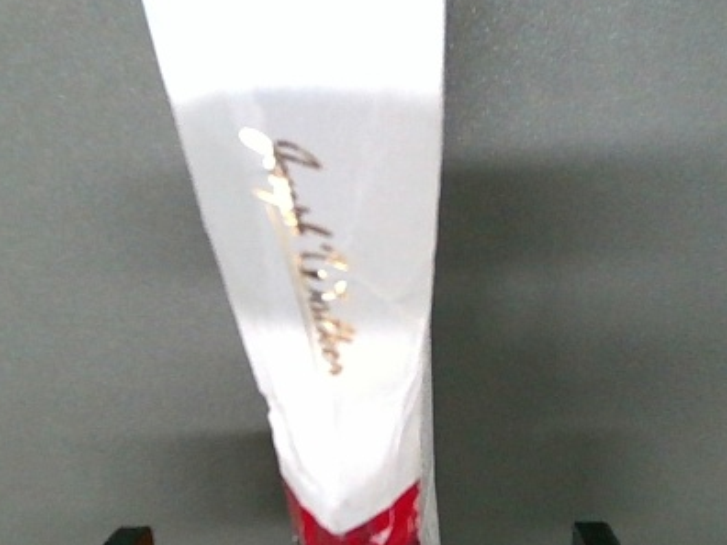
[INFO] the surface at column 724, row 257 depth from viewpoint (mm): 195
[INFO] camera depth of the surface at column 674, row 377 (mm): 204
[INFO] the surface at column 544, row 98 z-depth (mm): 191
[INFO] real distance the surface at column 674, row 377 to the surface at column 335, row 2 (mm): 161
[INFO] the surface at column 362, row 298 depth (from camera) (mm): 103
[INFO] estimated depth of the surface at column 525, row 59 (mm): 189
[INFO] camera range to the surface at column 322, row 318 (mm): 103
